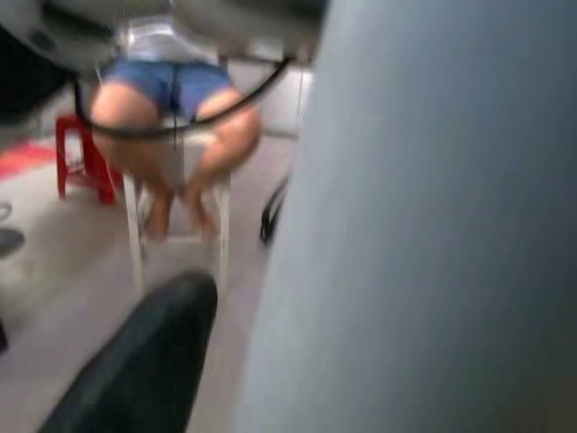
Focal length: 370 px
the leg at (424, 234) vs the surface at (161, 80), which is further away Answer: the surface at (161, 80)
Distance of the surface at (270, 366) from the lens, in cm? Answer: 7.5 centimeters
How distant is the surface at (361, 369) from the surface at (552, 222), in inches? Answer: 1.8 inches
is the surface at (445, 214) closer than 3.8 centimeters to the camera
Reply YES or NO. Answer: NO
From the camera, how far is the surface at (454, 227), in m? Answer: 0.068 meters
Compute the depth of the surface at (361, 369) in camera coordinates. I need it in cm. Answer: 7.4 centimeters
